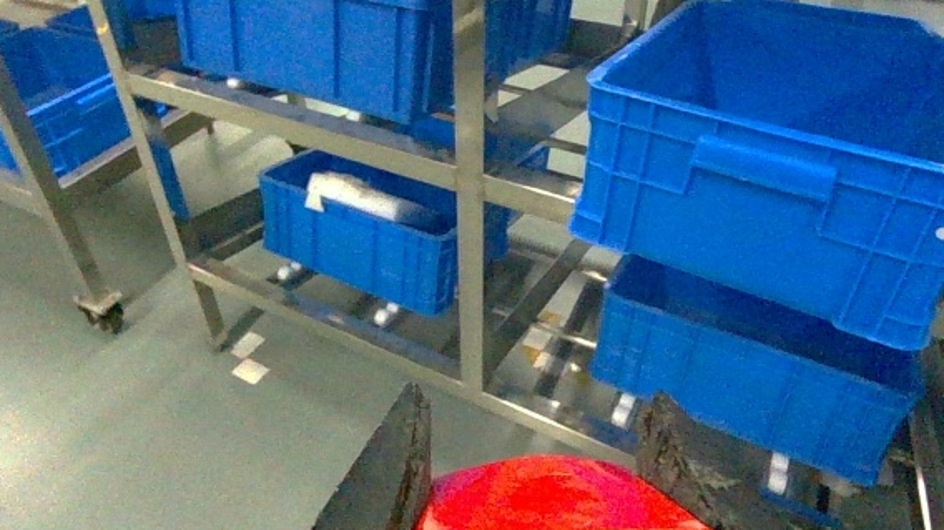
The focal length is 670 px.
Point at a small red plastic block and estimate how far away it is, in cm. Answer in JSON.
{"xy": [534, 520], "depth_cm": 7.1}
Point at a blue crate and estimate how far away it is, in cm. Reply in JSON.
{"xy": [762, 371], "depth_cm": 91.9}
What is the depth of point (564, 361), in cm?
143.1
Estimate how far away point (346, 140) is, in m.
0.890
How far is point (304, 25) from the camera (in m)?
0.919
